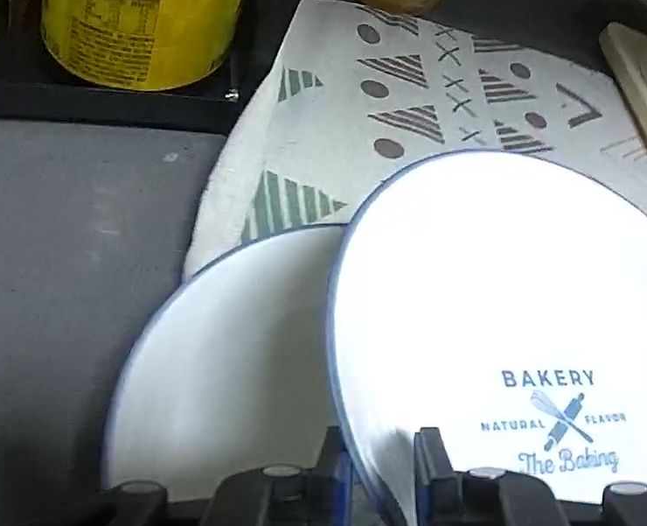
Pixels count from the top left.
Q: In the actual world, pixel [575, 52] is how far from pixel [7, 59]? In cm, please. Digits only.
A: 42.4
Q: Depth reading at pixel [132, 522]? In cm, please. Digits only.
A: 8.4
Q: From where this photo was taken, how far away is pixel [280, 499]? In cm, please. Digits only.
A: 10.5
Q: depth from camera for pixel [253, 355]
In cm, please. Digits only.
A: 23.7
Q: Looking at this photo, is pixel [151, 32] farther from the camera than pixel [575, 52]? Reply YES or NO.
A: NO
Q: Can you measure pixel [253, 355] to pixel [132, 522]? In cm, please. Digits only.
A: 15.3
